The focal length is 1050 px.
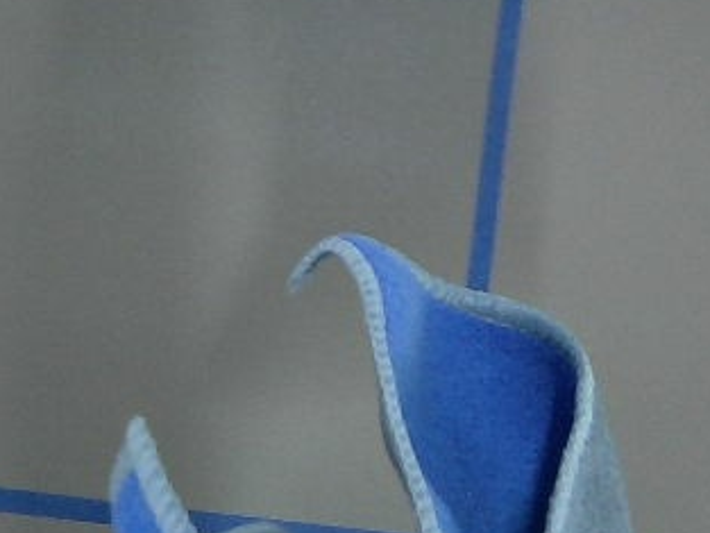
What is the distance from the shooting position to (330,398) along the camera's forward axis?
1.539 ft

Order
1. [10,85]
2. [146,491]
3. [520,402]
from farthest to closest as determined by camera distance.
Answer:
[10,85] > [520,402] > [146,491]

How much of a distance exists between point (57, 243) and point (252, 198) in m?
0.087

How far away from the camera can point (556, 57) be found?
1.545ft

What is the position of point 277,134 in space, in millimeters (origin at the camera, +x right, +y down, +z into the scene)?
(-34, -59, 466)

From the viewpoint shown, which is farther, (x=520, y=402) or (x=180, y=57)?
(x=180, y=57)

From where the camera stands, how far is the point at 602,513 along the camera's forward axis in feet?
0.657

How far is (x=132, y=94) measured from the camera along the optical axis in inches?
18.24

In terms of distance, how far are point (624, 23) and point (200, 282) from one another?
0.225 meters

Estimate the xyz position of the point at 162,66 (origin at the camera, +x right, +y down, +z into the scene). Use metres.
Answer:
(-0.086, -0.089, 0.464)

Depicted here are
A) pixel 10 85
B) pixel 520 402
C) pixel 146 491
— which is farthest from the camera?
pixel 10 85

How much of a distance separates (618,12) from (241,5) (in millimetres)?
172

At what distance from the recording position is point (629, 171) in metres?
0.473

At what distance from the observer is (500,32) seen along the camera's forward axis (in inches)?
18.50

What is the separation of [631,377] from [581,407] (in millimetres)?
281

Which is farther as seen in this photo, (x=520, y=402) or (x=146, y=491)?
(x=520, y=402)

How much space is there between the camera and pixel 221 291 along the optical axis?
0.466 m

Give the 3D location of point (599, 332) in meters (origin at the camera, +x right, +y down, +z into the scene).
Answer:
(0.110, 0.030, 0.473)

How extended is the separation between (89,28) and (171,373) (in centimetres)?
15.7

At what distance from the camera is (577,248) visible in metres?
0.473

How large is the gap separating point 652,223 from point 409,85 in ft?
0.417

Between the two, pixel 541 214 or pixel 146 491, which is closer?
pixel 146 491

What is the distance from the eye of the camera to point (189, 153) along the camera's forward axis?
0.465 m
